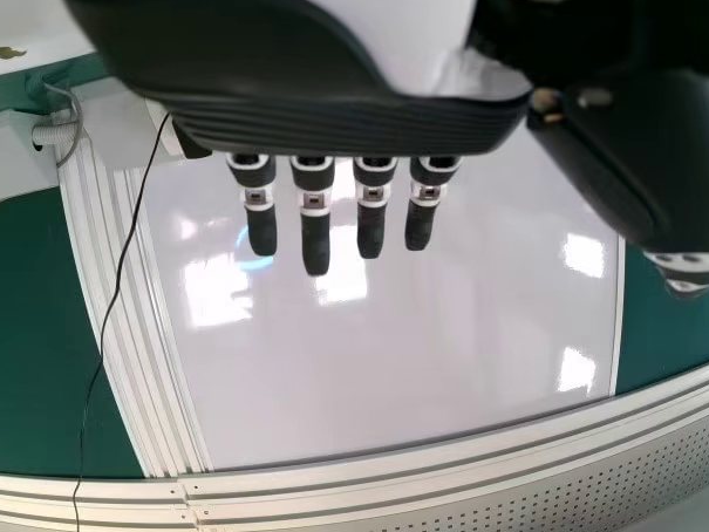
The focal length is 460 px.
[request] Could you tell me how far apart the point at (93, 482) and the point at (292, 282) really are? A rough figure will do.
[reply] approximately 43 centimeters
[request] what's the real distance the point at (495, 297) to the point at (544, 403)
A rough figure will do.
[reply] approximately 18 centimeters
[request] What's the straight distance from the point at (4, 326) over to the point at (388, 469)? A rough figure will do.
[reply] approximately 55 centimeters
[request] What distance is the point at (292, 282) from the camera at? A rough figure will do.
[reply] approximately 51 centimeters
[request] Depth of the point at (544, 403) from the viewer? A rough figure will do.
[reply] approximately 57 centimeters
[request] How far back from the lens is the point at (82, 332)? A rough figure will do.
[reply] approximately 50 centimeters
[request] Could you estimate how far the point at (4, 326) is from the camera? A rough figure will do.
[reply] approximately 50 centimeters
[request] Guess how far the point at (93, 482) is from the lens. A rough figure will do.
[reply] approximately 55 centimeters
